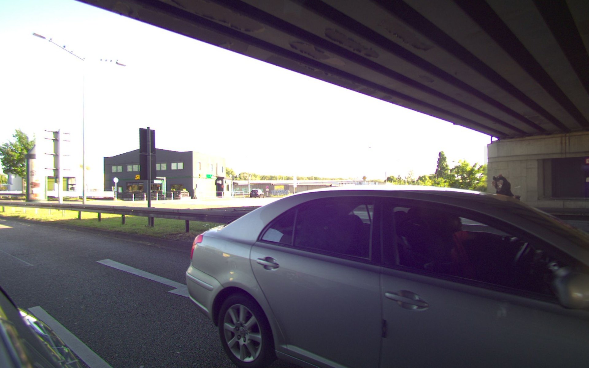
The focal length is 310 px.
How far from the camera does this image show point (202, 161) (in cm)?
5040

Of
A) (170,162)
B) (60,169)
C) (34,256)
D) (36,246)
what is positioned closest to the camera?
(34,256)

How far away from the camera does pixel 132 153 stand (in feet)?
168

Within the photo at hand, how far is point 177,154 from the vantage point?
1910 inches

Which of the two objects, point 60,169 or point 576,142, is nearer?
point 576,142

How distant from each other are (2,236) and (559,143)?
28355mm

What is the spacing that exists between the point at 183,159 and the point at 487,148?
4069 centimetres

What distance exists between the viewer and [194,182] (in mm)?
47981

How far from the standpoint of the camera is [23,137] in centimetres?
4271

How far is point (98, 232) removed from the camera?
1040 centimetres

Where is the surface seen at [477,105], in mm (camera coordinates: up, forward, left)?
(3357, 13670, -8370)

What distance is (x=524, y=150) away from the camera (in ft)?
66.4

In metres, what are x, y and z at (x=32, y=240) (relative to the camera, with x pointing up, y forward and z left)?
(-1.73, 9.43, 7.92)

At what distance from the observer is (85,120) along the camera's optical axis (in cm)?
1932

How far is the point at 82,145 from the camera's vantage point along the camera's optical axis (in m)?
19.2

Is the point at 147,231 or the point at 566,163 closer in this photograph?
the point at 147,231

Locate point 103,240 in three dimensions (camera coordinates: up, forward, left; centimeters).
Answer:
(-168, 924, 562)

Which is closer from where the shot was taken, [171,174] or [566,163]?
[566,163]

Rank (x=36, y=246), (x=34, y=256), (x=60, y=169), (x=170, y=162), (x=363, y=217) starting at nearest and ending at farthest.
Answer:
(x=363, y=217)
(x=34, y=256)
(x=36, y=246)
(x=60, y=169)
(x=170, y=162)

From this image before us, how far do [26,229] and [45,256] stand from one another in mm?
7541

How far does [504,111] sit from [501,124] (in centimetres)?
348

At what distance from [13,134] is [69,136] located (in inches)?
1233

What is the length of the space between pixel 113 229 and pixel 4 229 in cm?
637
